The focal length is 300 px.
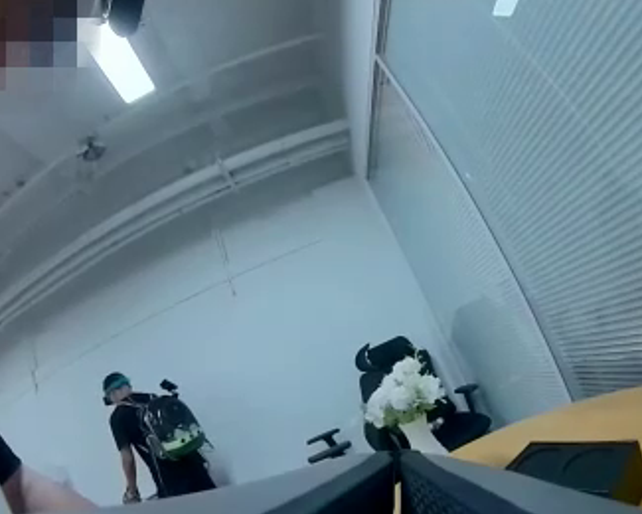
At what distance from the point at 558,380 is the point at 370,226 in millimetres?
1932

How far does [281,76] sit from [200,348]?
2.329 m

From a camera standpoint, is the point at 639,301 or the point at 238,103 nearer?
the point at 639,301

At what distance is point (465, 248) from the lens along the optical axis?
1.240 meters

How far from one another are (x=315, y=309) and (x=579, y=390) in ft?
6.142

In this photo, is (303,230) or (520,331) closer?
(520,331)

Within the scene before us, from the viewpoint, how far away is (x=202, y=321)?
244.2 centimetres

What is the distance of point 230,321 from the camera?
2406 millimetres

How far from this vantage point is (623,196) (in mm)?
444

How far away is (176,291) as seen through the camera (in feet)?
8.457

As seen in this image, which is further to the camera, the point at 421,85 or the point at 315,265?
the point at 315,265

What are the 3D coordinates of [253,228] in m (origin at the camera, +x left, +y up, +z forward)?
(0.587, 0.253, 2.696)

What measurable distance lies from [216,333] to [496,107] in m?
2.362

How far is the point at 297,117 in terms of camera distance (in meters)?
2.799

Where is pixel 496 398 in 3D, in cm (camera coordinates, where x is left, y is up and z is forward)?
(-98.0, -79.8, 137.4)

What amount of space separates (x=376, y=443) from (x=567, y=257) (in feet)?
4.803

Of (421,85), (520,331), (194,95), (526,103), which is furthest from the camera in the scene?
(194,95)

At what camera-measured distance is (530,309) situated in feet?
2.845

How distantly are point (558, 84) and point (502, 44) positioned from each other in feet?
0.699

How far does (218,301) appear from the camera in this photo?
2.485m

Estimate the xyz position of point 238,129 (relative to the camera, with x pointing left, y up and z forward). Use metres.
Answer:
(0.774, 1.155, 2.742)

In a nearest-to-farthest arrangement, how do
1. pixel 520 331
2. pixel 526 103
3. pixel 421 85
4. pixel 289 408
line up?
1. pixel 526 103
2. pixel 520 331
3. pixel 421 85
4. pixel 289 408

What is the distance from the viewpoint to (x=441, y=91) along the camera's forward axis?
39.78 inches
